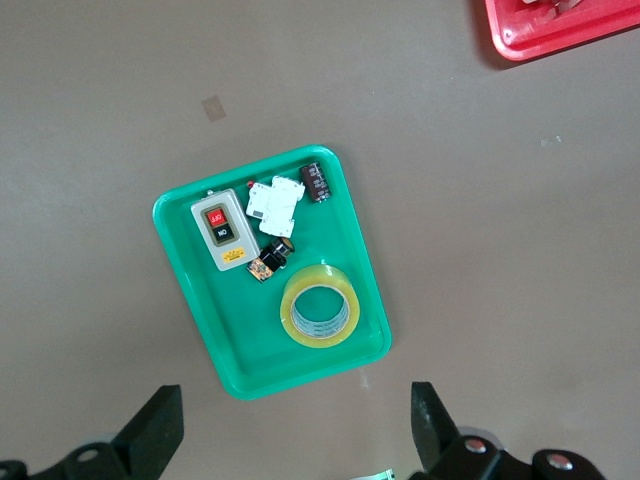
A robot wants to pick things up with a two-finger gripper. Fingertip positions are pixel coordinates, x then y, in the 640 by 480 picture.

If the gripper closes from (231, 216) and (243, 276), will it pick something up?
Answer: No

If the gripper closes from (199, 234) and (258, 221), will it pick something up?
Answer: Yes

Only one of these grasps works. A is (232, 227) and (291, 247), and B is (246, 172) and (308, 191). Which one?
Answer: B

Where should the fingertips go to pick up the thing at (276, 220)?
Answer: [[245, 180], [299, 208]]

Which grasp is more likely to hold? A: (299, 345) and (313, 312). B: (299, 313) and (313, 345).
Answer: A

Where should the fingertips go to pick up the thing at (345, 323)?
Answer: [[274, 310], [303, 305]]

